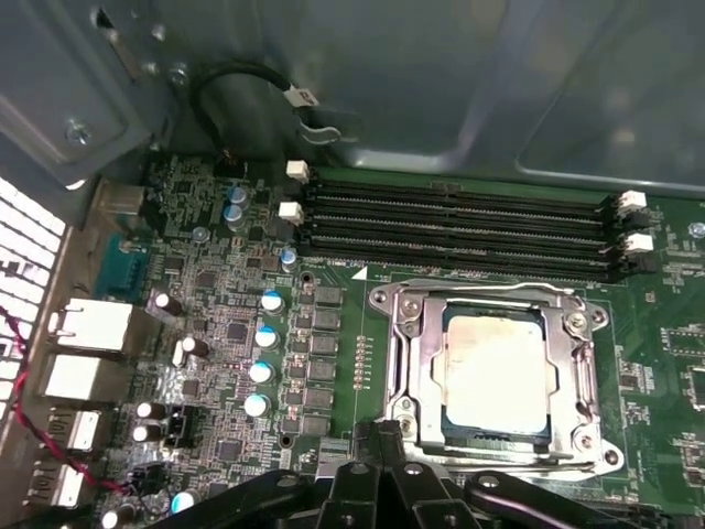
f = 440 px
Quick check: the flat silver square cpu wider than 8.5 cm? no
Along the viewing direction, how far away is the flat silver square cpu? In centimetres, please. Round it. 17 cm
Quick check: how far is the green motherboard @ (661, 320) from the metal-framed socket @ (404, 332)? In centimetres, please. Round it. 11 cm
